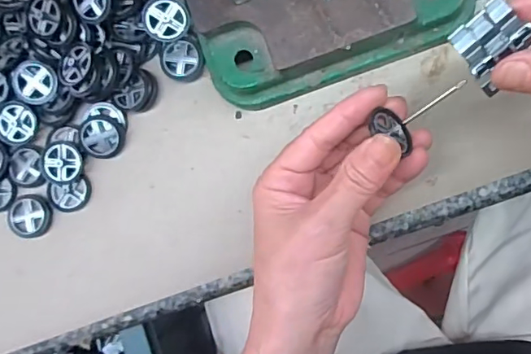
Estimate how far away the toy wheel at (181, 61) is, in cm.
32.2
